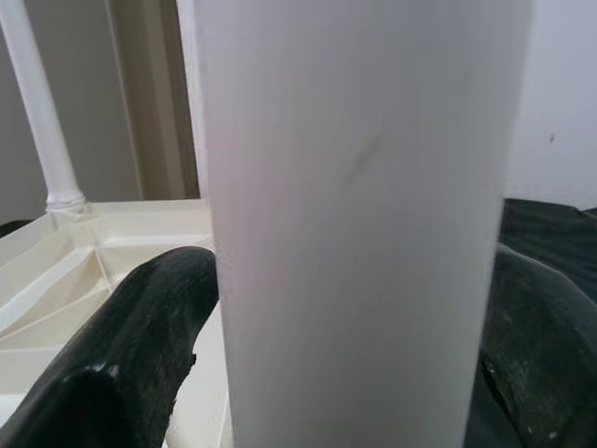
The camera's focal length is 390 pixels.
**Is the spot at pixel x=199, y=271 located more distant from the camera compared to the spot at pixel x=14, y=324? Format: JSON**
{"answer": false}

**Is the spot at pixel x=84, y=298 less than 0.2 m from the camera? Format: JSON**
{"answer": false}

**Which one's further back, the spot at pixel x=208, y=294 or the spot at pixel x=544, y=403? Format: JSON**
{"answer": "spot at pixel x=208, y=294"}

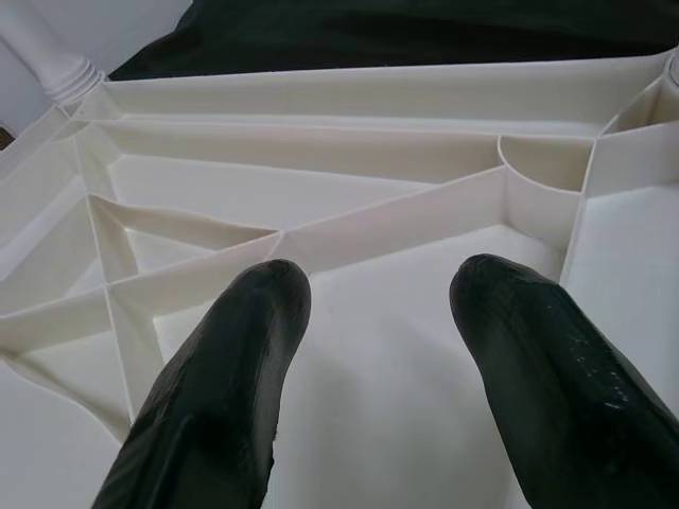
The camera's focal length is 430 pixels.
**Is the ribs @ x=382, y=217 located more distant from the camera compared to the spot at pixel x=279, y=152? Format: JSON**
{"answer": false}

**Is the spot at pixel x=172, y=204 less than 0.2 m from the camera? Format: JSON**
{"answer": false}

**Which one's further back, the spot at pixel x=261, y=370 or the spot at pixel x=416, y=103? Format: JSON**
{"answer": "spot at pixel x=416, y=103"}

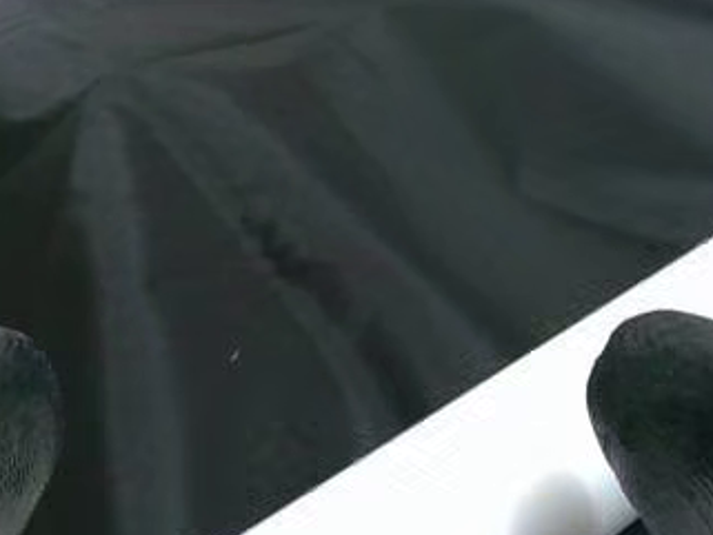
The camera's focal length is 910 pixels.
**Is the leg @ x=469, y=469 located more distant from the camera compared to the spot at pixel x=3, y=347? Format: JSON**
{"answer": true}

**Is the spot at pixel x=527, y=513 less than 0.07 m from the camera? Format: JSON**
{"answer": false}

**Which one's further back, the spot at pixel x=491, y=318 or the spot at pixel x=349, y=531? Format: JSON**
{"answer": "spot at pixel x=491, y=318"}

